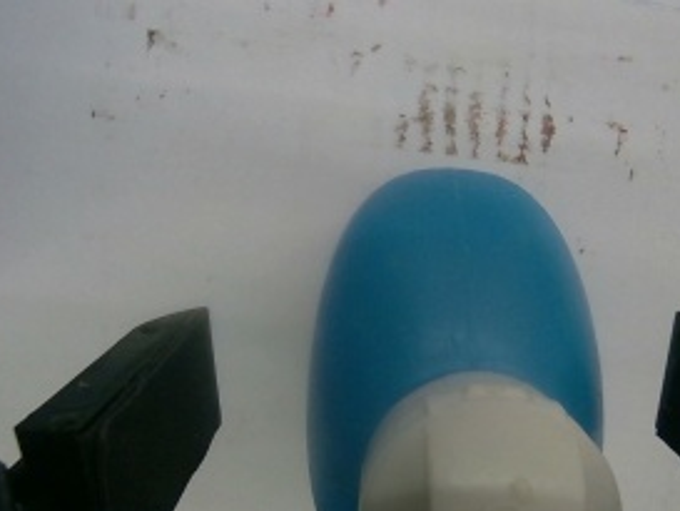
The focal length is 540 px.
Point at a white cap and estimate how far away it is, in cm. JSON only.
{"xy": [491, 492], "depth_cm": 5.9}
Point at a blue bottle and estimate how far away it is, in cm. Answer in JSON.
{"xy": [454, 325], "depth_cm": 8.1}
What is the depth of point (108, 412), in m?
0.065
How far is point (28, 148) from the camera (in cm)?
24.0
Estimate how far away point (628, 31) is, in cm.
24.3
